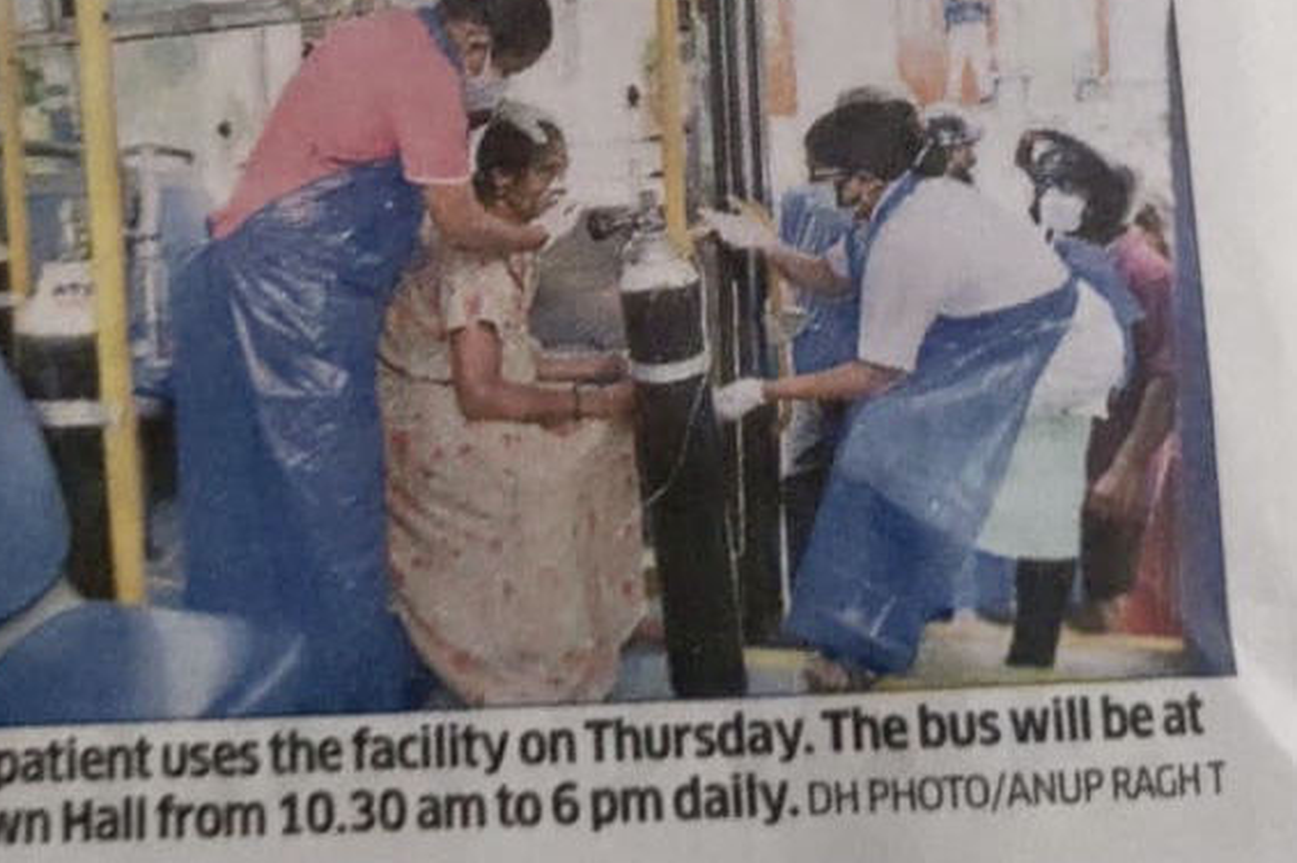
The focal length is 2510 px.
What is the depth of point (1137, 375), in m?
4.871
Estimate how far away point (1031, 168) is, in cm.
491.1
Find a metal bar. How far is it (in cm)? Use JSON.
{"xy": [106, 260], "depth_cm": 491.6}
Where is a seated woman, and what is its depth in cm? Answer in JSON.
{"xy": [508, 462], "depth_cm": 489.5}
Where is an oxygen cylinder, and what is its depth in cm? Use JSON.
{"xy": [680, 467], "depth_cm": 488.0}
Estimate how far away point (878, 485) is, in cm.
486.5
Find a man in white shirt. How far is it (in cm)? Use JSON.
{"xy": [921, 386], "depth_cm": 487.3}
